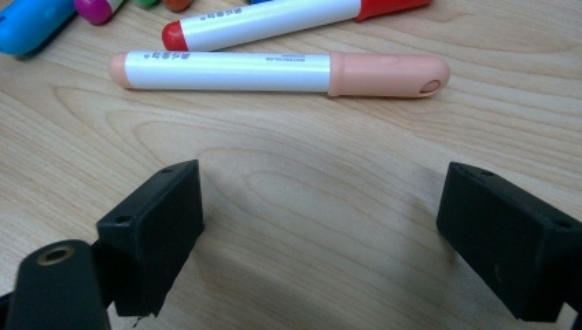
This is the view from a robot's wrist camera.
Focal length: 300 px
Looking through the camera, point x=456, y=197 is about 82 millimeters away.
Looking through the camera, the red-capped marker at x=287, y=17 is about 133 millimeters away.
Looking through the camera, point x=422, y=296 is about 92 millimeters away.
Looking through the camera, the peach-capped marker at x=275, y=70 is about 116 millimeters away.
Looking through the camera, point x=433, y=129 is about 119 millimeters away.
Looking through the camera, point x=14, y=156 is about 115 millimeters away.
